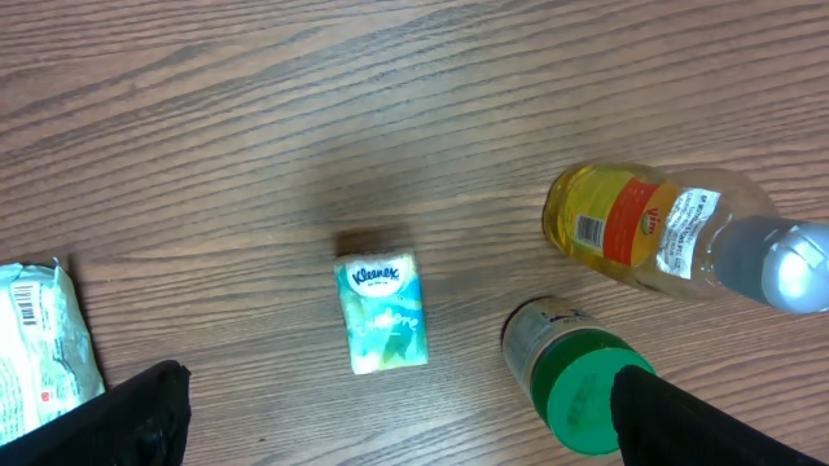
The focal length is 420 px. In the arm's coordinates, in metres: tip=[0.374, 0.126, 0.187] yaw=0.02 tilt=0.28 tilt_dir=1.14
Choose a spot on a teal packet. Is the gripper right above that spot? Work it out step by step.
Teal packet: pixel (378, 278)
Going straight down, the gripper lands at: (376, 233)
Gap right in the picture ≈ 0.000 m
Gap up in the picture ≈ -0.024 m
Picture right, in the arm's axes = (cos(yaw), sin(yaw)) = (cos(0.02), sin(0.02)) = (1.000, 0.020)
Picture up, in the arm's axes = (-sin(yaw), cos(yaw)) = (-0.020, 1.000)
Move = gap right * picture right + gap up * picture up = 0.000 * (1.000, 0.020) + (-0.024) * (-0.020, 1.000) = (0.000, -0.024) m
Target = tip + move = (0.374, 0.126) + (0.000, -0.024) = (0.374, 0.102) m
Distance to move = sqrt(0.000^2 + (-0.024)^2) = 0.024 m
Lined up (within 0.02 m)? 0.024 >= 0.02, so no
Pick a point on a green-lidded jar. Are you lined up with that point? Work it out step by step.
Green-lidded jar: pixel (565, 356)
Going straight down, the gripper lands at: (376, 233)
Gap right in the picture ≈ 0.098 m
Gap up in the picture ≈ -0.056 m
Picture right, in the arm's axes = (cos(yaw), sin(yaw)) = (cos(0.02), sin(0.02)) = (1.000, 0.020)
Picture up, in the arm's axes = (-sin(yaw), cos(yaw)) = (-0.020, 1.000)
Move = gap right * picture right + gap up * picture up = 0.098 * (1.000, 0.020) + (-0.056) * (-0.020, 1.000) = (0.099, -0.054) m
Target = tip + move = (0.374, 0.126) + (0.099, -0.054) = (0.473, 0.072) m
Distance to move = sqrt(0.099^2 + (-0.054)^2) = 0.113 m
Lined up (within 0.02 m)? 0.113 >= 0.02, so no
